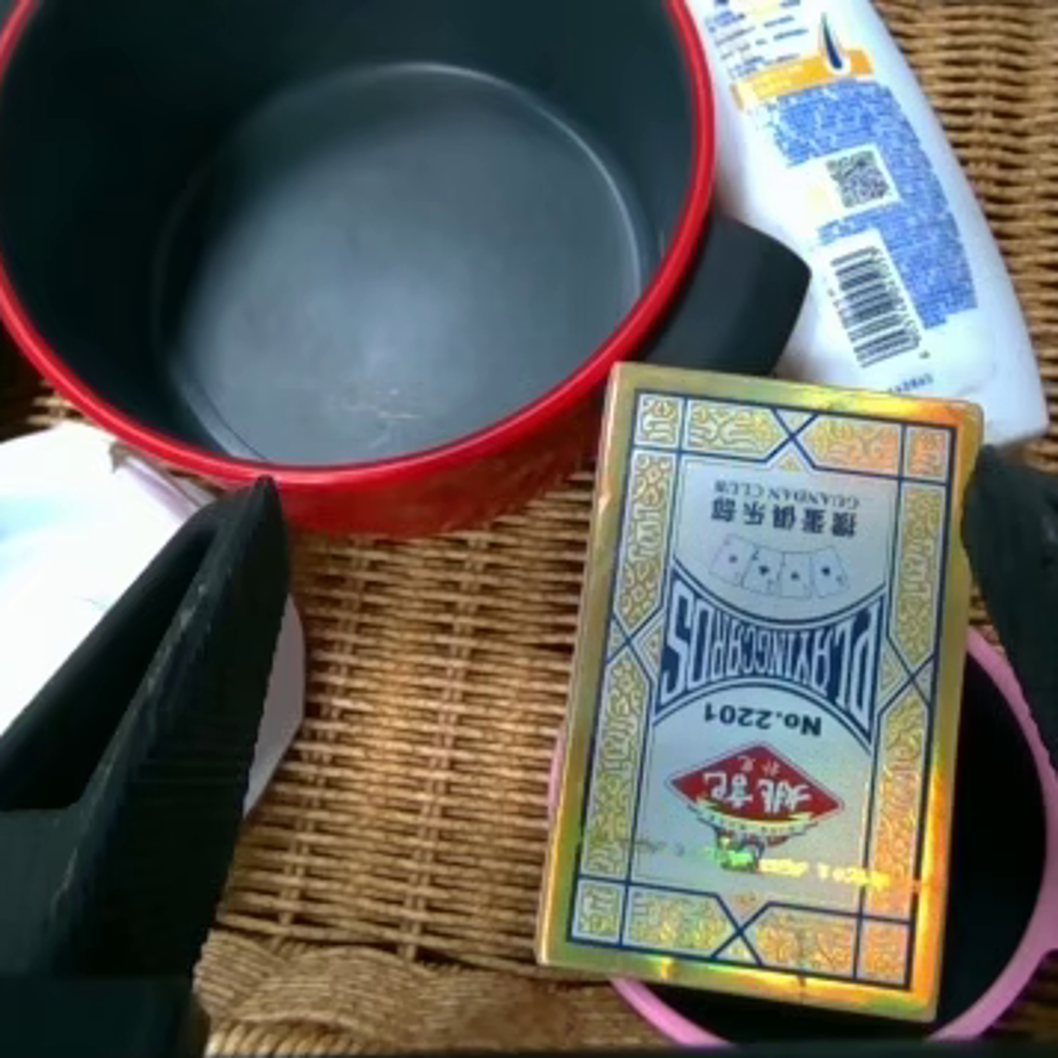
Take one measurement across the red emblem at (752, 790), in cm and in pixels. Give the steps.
Actual size ≈ 1.5 cm
Edges: (729, 755), (783, 836)
Size in the image = sqrt((783 - 729)^2 + (836 - 755)^2) = 97 px
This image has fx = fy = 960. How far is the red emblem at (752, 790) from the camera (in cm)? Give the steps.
Distance from the camera = focal length * actual size / size in the image = 960 * 1.5 / 97 = 14.8 cm
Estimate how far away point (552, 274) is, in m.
0.23
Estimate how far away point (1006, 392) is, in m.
0.21
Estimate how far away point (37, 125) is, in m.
0.19
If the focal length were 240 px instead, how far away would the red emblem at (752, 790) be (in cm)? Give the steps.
Distance from the camera = focal length * actual size / size in the image = 240 * 1.5 / 97 = 3.7 cm
